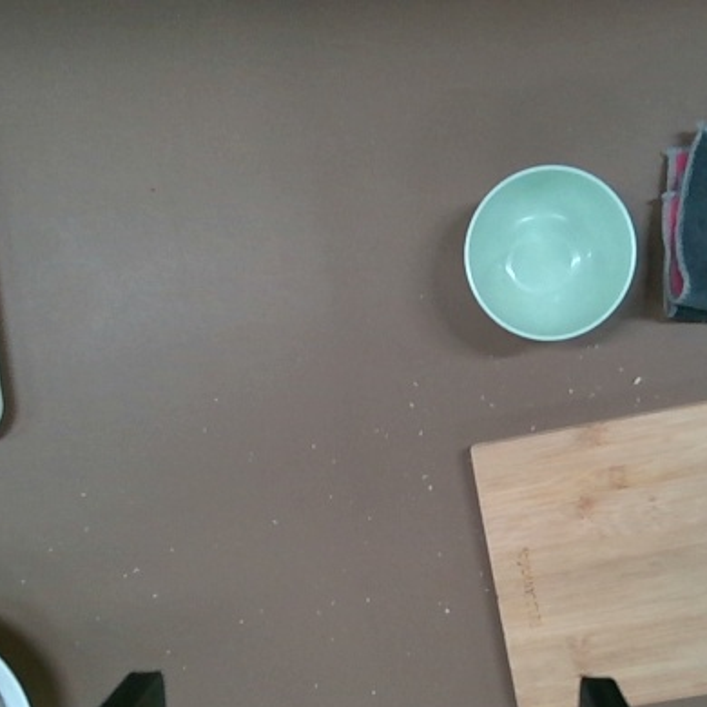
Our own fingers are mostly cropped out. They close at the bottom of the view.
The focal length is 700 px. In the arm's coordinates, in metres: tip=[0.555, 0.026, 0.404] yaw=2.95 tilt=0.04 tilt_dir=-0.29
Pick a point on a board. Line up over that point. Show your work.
Board: at (657, 546)
Going straight down, the gripper lands at: (426, 455)
Error right in the image ≈ 0.184 m
Error up in the image ≈ -0.073 m
Image right, in the arm's axes = (cos(yaw), sin(yaw)) = (cos(2.95), sin(2.95)) = (-0.982, 0.190)
Image up, in the arm's axes = (-sin(yaw), cos(yaw)) = (-0.190, -0.982)
Move = error right × image right + error up × image up = 0.184 × (-0.982, 0.190) + (-0.073) × (-0.190, -0.982) = (-0.167, 0.107) m
Goal = tip + move = (0.555, 0.026) + (-0.167, 0.107) = (0.388, 0.133) m
Distance to move = √((-0.167)² + 0.107²) = 0.198 m
Lined up before the move (within 0.02 m)? 0.198 ≥ 0.02, so no
